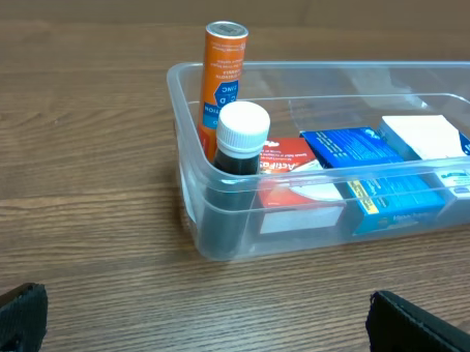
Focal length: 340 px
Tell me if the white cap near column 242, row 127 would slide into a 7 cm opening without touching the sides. yes
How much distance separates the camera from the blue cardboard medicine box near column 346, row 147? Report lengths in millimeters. 316 mm
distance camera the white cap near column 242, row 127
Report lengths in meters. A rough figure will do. 0.19 m
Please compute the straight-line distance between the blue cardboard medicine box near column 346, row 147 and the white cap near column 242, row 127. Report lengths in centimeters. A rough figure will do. 17 cm
